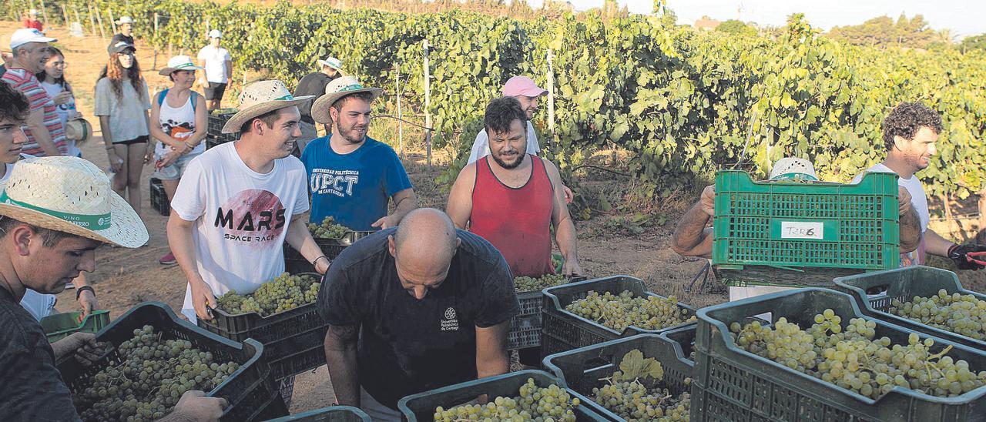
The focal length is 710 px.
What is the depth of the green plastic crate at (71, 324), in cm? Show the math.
Endpoints: (43, 330), (110, 316)
Real span ≈ 32.6 cm
Apparent span = √((110 - 43)² + (330 - 316)²) = 68 px
Distance from the camera = focal length · real span / apparent span = 710 · 32.6 / 68 = 340.4 cm
